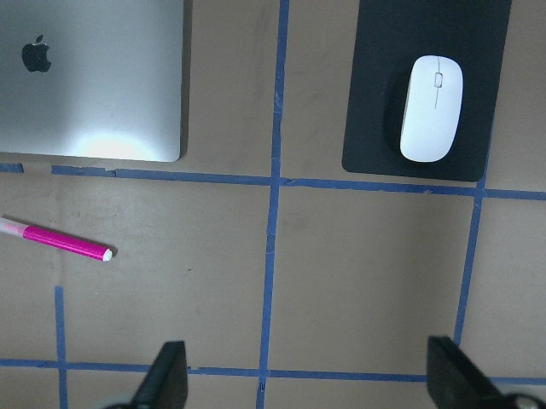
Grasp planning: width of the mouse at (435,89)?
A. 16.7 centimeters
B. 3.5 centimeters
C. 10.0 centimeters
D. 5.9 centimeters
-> D. 5.9 centimeters
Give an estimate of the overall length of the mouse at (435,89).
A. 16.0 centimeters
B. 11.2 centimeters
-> B. 11.2 centimeters
